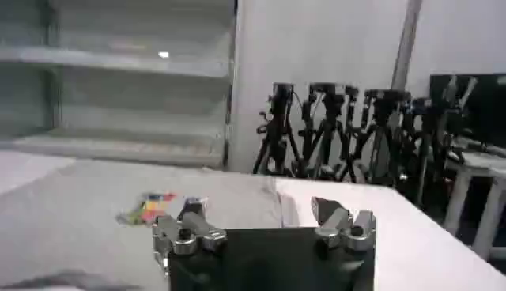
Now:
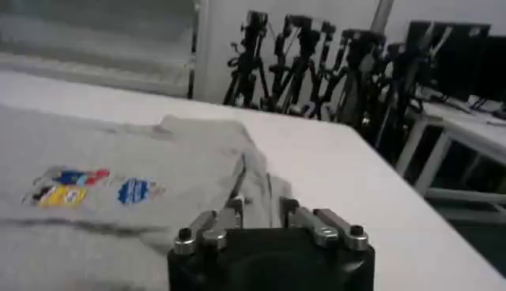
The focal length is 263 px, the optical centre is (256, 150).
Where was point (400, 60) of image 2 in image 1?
[429, 113]
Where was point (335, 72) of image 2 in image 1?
[363, 130]
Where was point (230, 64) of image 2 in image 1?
[259, 131]
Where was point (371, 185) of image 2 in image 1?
[434, 257]
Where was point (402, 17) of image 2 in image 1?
[421, 72]
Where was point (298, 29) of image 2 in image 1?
[322, 94]
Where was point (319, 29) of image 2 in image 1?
[342, 93]
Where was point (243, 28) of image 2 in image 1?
[271, 99]
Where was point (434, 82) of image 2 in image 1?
[467, 130]
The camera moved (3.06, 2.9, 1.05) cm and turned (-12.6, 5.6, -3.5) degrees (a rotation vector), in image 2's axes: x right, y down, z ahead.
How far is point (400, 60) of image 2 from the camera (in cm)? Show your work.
Same point in image 1: (429, 113)
Lens distortion: small
Corrected for the turn = (429, 113) rotated by (12.6, -5.6, 3.5) degrees = (405, 65)
Disparity in x = 405 - 400 = 5 px, too small to triangulate
Estimated depth: about 134.2 cm
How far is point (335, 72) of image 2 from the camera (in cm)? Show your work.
Same point in image 1: (363, 130)
Lens distortion: small
Corrected for the turn = (363, 130) rotated by (12.6, -5.6, 3.5) degrees = (340, 78)
Disparity in y = 78 - 72 = 6 px, too small to triangulate
Estimated depth: about 145.5 cm
